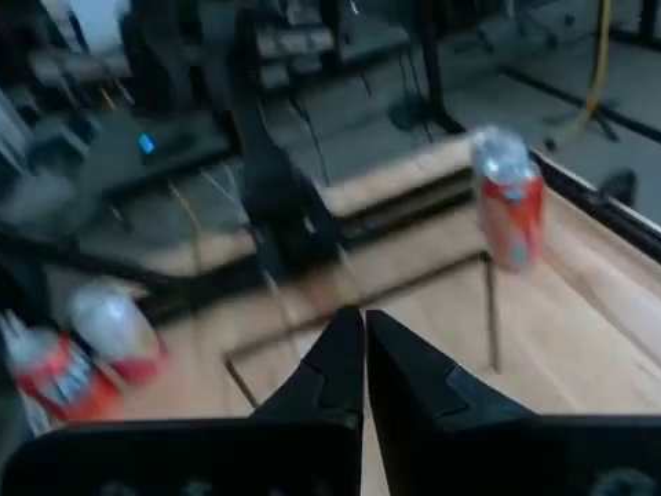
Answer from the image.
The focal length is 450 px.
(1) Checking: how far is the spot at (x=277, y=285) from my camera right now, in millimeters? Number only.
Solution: 633
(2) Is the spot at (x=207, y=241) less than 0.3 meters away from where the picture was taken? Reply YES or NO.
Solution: NO
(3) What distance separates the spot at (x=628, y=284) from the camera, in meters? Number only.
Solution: 0.475
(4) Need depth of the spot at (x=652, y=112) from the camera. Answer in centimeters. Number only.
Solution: 221.7
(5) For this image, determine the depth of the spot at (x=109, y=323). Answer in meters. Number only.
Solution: 0.497
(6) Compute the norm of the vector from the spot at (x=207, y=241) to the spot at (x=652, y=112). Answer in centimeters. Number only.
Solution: 242.7
